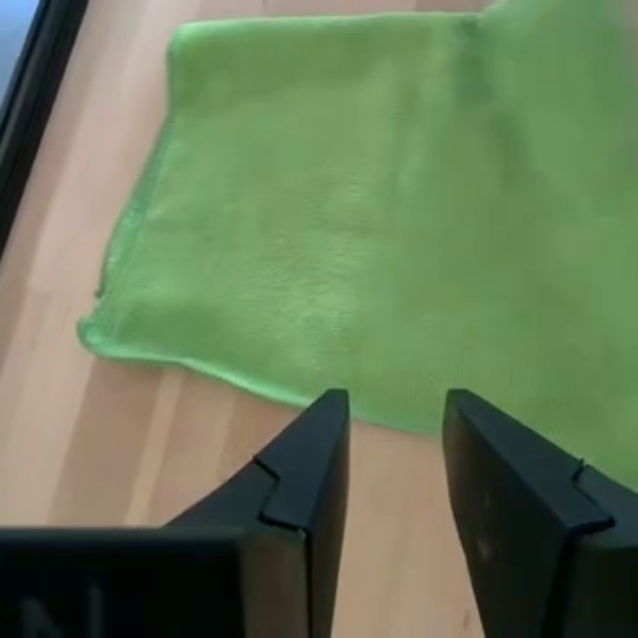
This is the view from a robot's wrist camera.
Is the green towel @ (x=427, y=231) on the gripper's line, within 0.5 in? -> no
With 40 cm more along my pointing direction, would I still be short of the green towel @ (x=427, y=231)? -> no
